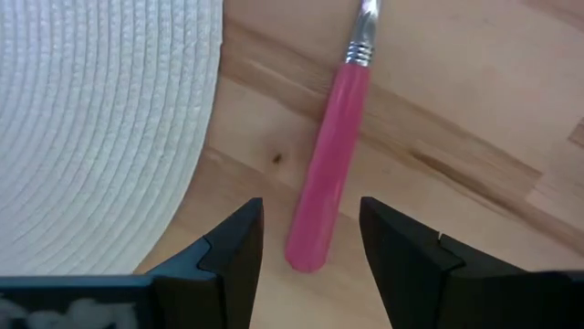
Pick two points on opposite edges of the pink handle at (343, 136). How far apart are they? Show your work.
Real span ≈ 1.6 cm
Opposite edges: (320, 130), (356, 140)
Span in the image = sqrt((356 - 320)^2 + (140 - 130)^2) = 37 px
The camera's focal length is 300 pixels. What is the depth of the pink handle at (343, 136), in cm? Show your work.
Depth = focal length * real span / span in the image = 300 * 1.6 / 37 = 13.0 cm
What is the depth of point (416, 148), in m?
0.130
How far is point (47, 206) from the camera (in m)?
0.145
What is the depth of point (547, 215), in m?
0.132
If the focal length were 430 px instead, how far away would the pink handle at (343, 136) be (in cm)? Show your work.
Depth = focal length * real span / span in the image = 430 * 1.6 / 37 = 18.6 cm
